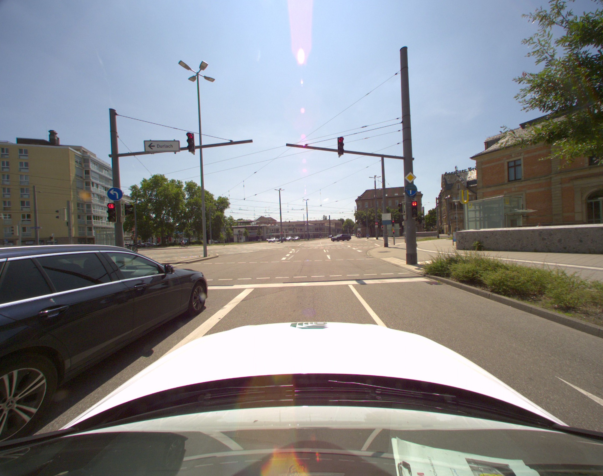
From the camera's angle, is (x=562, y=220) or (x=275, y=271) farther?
(x=562, y=220)

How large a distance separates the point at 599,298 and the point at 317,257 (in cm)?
1349

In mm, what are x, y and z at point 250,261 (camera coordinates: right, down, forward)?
(-3780, 1641, 15336)

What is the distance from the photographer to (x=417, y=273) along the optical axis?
8995 millimetres

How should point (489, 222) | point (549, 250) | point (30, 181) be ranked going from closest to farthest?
point (549, 250) → point (489, 222) → point (30, 181)

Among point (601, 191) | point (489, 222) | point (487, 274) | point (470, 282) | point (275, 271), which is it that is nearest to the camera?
point (487, 274)

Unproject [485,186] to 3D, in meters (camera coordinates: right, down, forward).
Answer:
(23.18, -6.38, 29.15)

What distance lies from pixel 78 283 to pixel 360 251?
20.6 meters

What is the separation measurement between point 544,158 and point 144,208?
71.0m

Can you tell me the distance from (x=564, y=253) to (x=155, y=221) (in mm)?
79598

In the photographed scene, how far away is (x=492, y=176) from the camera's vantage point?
28498 mm

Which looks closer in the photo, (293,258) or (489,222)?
(293,258)

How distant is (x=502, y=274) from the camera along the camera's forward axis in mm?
5413

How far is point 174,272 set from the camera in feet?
12.2

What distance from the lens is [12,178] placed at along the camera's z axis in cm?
4688

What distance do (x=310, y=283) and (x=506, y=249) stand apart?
541 inches

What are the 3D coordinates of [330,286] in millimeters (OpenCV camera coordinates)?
(757, 1502, 6897)

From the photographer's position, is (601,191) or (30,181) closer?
(601,191)

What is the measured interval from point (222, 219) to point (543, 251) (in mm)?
76353

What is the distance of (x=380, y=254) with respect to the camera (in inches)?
684

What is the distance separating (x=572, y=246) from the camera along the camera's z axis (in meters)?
11.2

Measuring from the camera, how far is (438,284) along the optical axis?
695 centimetres

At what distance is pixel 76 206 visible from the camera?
51.4 metres
